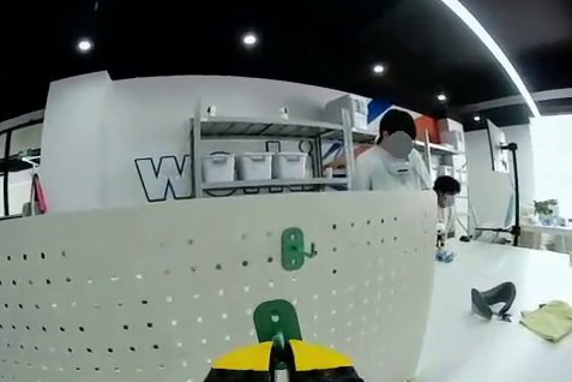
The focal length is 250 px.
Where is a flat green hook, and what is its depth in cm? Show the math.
Location: (276, 320)
Edge pixels: (255, 332), (299, 323)
Size in pixels = sqrt((299 - 255)**2 + (332 - 323)**2) = 45 px
Real size ~ 2.5 cm
Distance from the camera = focal length * real size / size in pixels = 250 * 2.5 / 45 = 13.9 cm
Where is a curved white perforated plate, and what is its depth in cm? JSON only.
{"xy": [126, 312], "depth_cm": 20.1}
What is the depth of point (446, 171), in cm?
342.3
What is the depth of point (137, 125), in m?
2.188
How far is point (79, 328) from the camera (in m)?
0.181
